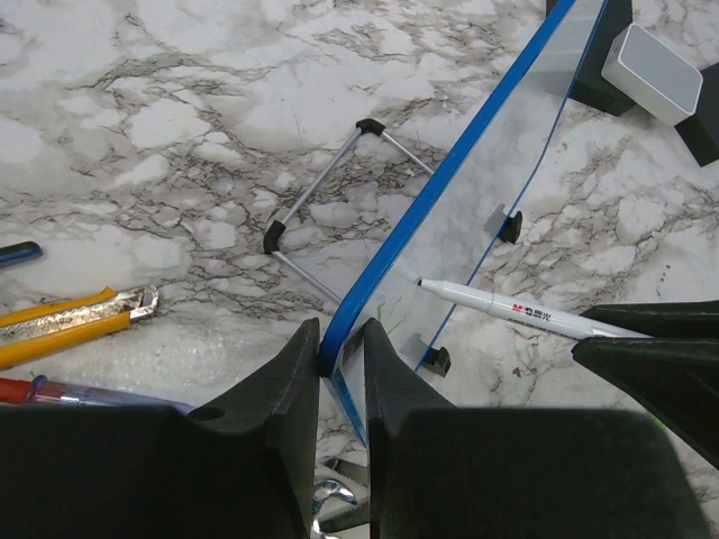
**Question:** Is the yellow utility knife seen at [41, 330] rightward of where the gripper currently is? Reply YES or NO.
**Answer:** NO

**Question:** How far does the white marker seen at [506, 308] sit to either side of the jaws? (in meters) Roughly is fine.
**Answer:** Right: 0.06 meters

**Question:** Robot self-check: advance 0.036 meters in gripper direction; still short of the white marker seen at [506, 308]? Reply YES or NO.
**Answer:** NO

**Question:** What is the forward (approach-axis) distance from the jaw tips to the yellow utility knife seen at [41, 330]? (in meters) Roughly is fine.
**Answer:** About 0.07 meters

